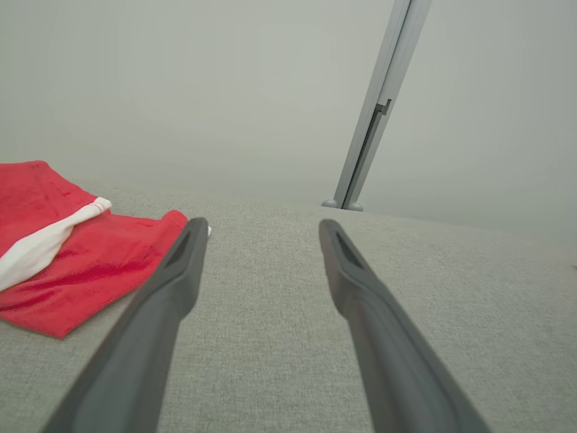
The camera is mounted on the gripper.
Of the point at <395, 163> and the point at <465, 278>, nearest the camera position is the point at <465, 278>.
Between the point at <518, 320> and the point at <474, 233>, the object deeper in the scene is the point at <474, 233>.
Between the point at <101, 195> and the point at <253, 246>, the greater distance from the camera belongs to the point at <101, 195>.
The distance between the lens and the point at <178, 118> is 25.0 inches.
